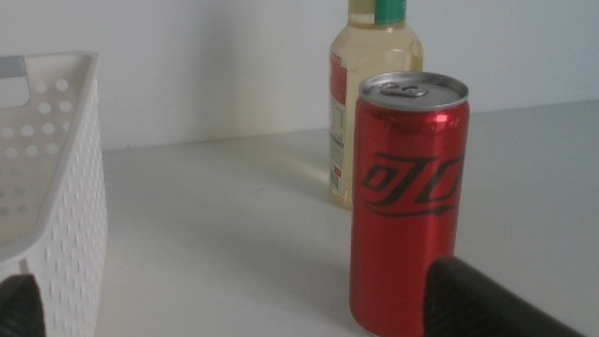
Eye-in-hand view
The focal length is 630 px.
<question>Would the red soda can at pixel (411,113) need a longer hook than the bottle at pixel (377,47) to pull it in to the camera?
A: yes
B: no</question>
<answer>B</answer>
<question>If the gripper moved right, as seen from its wrist camera, would that carry it toward the red soda can at pixel (411,113)?
A: no
B: yes</question>
<answer>B</answer>
